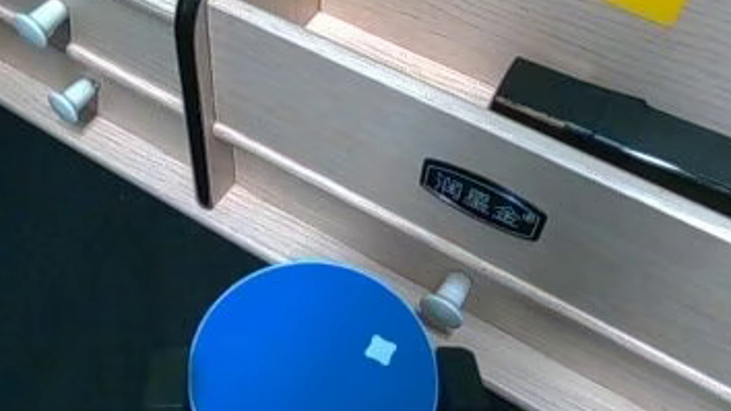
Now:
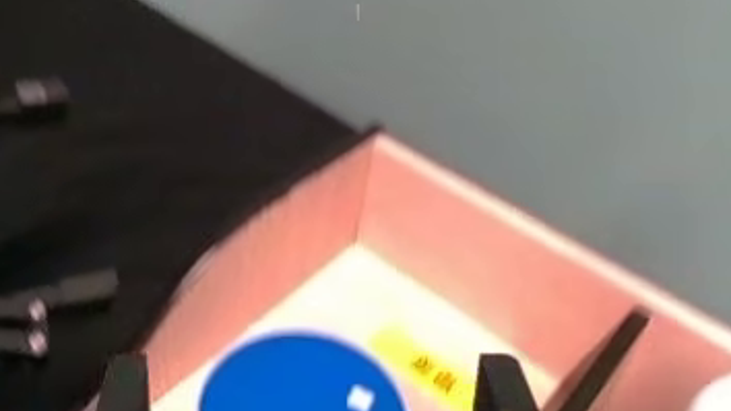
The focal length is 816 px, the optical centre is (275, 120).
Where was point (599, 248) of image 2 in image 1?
out of view
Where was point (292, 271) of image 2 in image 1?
out of view
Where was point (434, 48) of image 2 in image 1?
out of view
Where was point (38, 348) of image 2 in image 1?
out of view
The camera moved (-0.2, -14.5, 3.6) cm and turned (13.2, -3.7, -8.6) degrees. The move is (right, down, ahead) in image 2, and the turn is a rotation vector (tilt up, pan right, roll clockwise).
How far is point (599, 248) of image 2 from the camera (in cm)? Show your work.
In image 1: out of view, so can't triangulate
Estimated depth ~ 45.3 cm
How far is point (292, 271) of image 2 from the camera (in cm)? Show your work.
In image 1: out of view, so can't triangulate
Estimated depth ~ 29.8 cm
